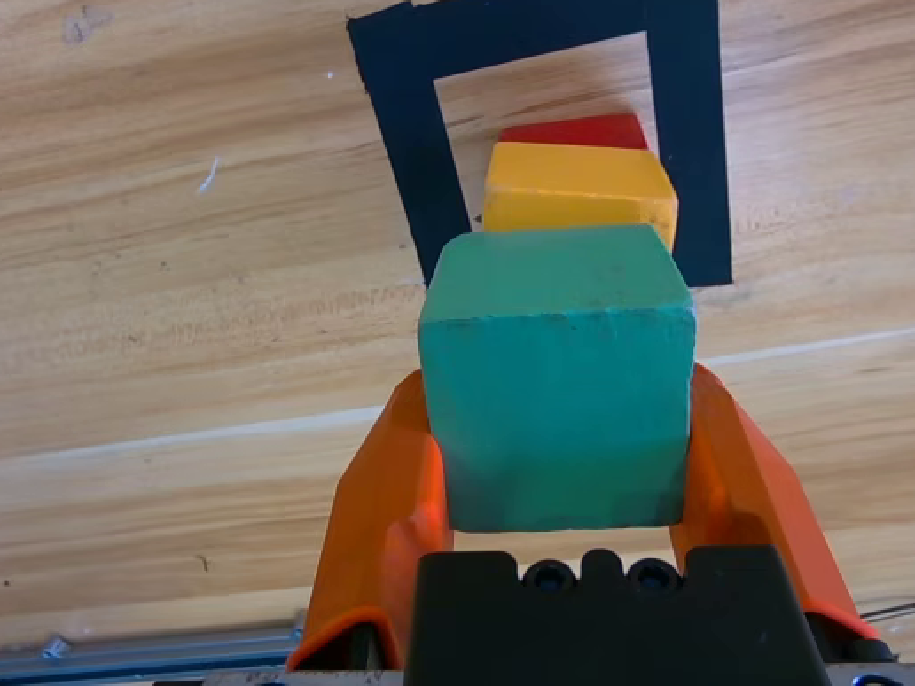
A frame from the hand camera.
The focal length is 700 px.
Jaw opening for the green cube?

~0.040m

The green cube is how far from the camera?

~0.103m

